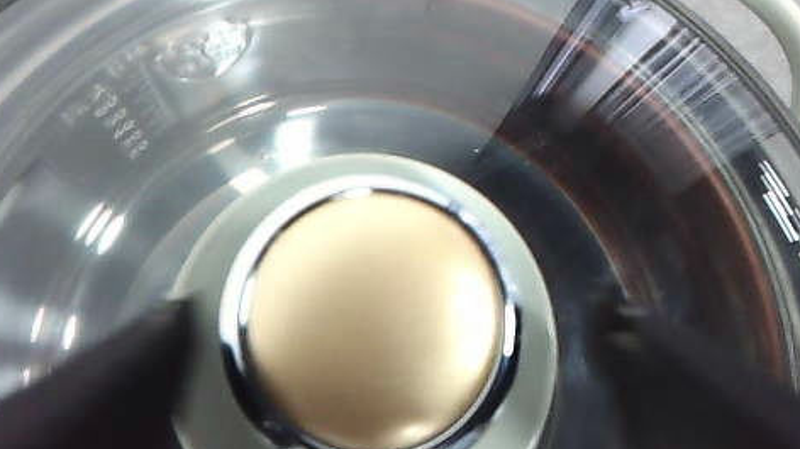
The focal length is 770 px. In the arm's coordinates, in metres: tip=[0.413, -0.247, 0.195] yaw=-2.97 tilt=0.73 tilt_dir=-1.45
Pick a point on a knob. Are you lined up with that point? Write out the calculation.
Knob: at (370, 321)
Spot straight below the gripper: (395, 315)
Offset right in the picture ≈ -0.004 m
Offset up in the picture ≈ -0.002 m
Picture right, in the arm's axes = (cos(yaw), sin(yaw)) = (cos(-2.97), sin(-2.97)) = (-0.985, -0.171)
Picture up, in the arm's axes = (-sin(yaw), cos(yaw)) = (0.171, -0.985)
Move = offset right · picture right + offset up · picture up = -0.004 · (-0.985, -0.171) + (-0.002) · (0.171, -0.985) = (0.004, 0.003) m
Goal = tip + move = (0.413, -0.247) + (0.004, 0.003) = (0.417, -0.244) m
Distance to move = √(0.004² + 0.003²) = 0.005 m
Lined up (within 0.02 m)? 0.005 < 0.02, so yes
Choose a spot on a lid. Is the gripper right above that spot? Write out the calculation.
Lid: at (348, 58)
Spot straight below the gripper: (395, 315)
Offset right in the picture ≈ -0.011 m
Offset up in the picture ≈ 0.084 m
Picture right, in the arm's axes = (cos(yaw), sin(yaw)) = (cos(-2.97), sin(-2.97)) = (-0.985, -0.171)
Picture up, in the arm's axes = (-sin(yaw), cos(yaw)) = (0.171, -0.985)
Move = offset right · picture right + offset up · picture up = -0.011 · (-0.985, -0.171) + 0.084 · (0.171, -0.985) = (0.025, -0.081) m
Goal = tip + move = (0.413, -0.247) + (0.025, -0.081) = (0.438, -0.328) m
Distance to move = √(0.025² + (-0.081)²) = 0.085 m
Lined up (within 0.02 m)? 0.085 ≥ 0.02, so no
